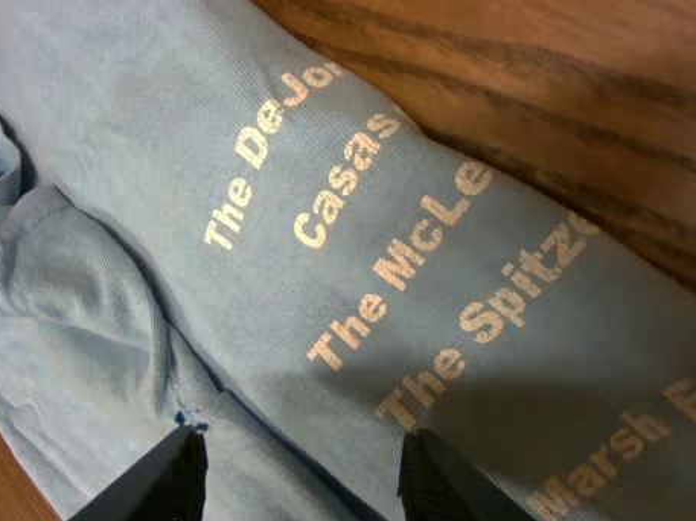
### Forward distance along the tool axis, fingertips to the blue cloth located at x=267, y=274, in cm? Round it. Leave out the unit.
3

